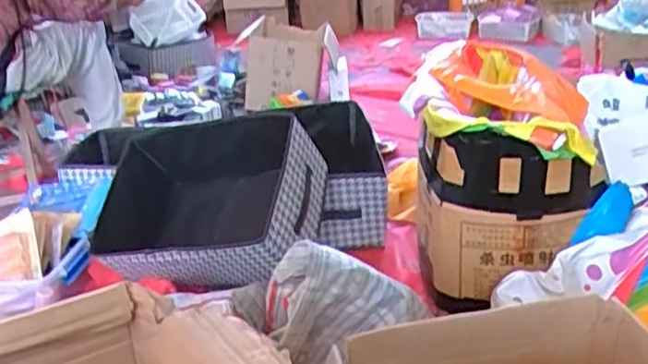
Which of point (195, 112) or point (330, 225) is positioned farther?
point (195, 112)

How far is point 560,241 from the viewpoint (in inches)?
47.66

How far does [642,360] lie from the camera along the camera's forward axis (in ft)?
2.63

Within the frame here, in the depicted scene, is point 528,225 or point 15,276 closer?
point 528,225

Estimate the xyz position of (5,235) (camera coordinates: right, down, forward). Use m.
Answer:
(-0.733, 0.122, 1.570)

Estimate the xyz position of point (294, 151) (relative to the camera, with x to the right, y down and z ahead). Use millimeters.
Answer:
(-57, -57, 1287)

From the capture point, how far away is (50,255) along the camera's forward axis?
1.71 metres

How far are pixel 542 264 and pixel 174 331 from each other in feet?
2.52

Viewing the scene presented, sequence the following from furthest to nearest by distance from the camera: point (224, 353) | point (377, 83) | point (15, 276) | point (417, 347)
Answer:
1. point (377, 83)
2. point (15, 276)
3. point (417, 347)
4. point (224, 353)

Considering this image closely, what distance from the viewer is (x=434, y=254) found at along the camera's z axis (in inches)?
51.32

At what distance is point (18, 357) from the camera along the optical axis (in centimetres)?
66.3

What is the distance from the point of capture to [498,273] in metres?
1.25

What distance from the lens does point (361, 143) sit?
1.93 m

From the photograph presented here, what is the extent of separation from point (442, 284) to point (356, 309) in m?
0.28

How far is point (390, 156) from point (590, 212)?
2.797 ft

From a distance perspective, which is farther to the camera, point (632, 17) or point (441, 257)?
point (632, 17)

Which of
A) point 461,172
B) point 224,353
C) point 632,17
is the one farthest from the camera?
point 632,17

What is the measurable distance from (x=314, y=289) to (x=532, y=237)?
41.8 centimetres

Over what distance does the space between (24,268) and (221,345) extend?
1071mm

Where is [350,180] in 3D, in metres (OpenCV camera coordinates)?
(0.060, -0.003, 1.548)

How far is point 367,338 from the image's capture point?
76.0 cm

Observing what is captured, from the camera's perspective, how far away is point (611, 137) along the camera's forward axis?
1.44m

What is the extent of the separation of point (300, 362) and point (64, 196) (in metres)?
1.03
